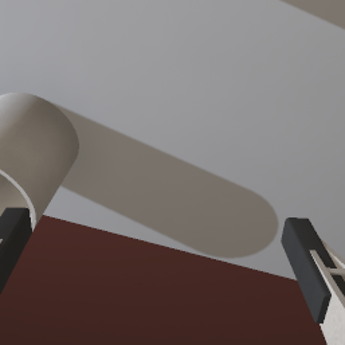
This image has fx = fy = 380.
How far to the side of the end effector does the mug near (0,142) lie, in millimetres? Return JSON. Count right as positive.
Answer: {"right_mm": -100}
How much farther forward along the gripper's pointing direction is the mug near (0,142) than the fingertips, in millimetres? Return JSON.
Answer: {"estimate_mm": 108}
